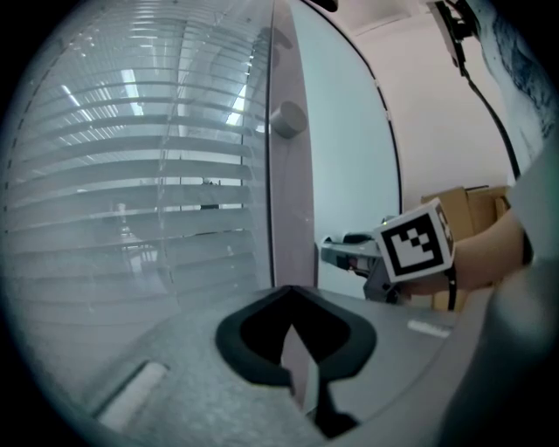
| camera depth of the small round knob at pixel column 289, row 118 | 0.09 m |
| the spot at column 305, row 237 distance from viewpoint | 0.13 m |
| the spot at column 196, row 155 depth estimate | 0.09 m |
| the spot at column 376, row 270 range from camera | 0.13 m |
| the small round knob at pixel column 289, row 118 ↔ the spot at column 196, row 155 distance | 0.08 m |
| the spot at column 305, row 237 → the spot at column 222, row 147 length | 0.11 m |
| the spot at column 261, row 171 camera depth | 0.10 m |
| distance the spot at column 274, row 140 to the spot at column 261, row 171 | 0.03 m |
